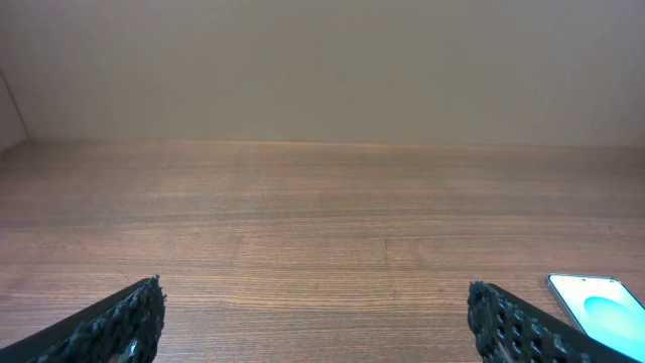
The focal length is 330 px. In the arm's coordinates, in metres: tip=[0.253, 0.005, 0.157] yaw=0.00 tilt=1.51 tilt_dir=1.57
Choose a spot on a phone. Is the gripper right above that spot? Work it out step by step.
Phone: pixel (603, 309)
Spot straight below the gripper: below the picture
Error right in the picture ≈ 0.260 m
Error up in the picture ≈ 0.133 m
Picture right, in the arm's axes = (cos(yaw), sin(yaw)) = (cos(0.00), sin(0.00)) = (1.000, 0.000)
Picture up, in the arm's axes = (-sin(yaw), cos(yaw)) = (0.000, 1.000)
Move = error right * picture right + error up * picture up = 0.260 * (1.000, 0.000) + 0.133 * (0.000, 1.000) = (0.260, 0.133) m
New position = tip + move = (0.253, 0.005) + (0.260, 0.133) = (0.513, 0.138) m
Distance to move = sqrt(0.260^2 + 0.133^2) = 0.292 m
Lined up (within 0.02 m)? 0.292 >= 0.02, so no
